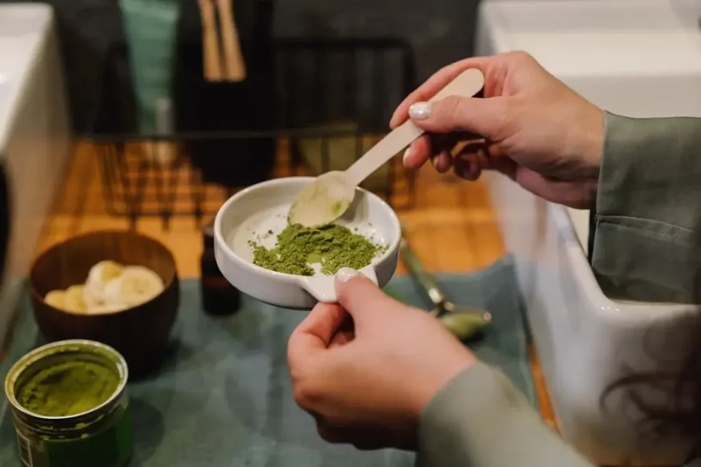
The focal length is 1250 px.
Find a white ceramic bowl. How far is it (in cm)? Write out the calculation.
Position in the image: (273, 218)
Opposite edges: (214, 242), (400, 239)
Size in pixels = sqrt((400 - 214)^2 + (242 - 239)^2) = 186 px
Physical size ≈ 12.1 cm
Distance = focal length * physical size / size in pixels = 1250 * 12.1 / 186 = 81.3 cm
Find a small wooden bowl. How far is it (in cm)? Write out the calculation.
Position in the image: (115, 326)
Opposite edges: (39, 256), (170, 330)
Size in pixels = sqrt((170 - 39)^2 + (330 - 256)^2) = 150 px
Physical size ≈ 10.8 cm
Distance = focal length * physical size / size in pixels = 1250 * 10.8 / 150 = 90.0 cm
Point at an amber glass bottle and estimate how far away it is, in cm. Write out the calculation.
Position in the image: (215, 281)
Opposite edges: (205, 225), (224, 314)
Size in pixels = sqrt((224 - 205)^2 + (314 - 225)^2) = 91 px
Physical size ≈ 7.0 cm
Distance = focal length * physical size / size in pixels = 1250 * 7.0 / 91 = 96.2 cm
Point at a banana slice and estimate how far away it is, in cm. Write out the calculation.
Position in the image: (133, 286)
Opposite edges: (105, 294), (162, 279)
Size in pixels = sqrt((162 - 105)^2 + (294 - 279)^2) = 59 px
Physical size ≈ 4.4 cm
Distance = focal length * physical size / size in pixels = 1250 * 4.4 / 59 = 93.2 cm
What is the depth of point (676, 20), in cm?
110.3
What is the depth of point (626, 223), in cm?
81.0
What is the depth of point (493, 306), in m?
0.981
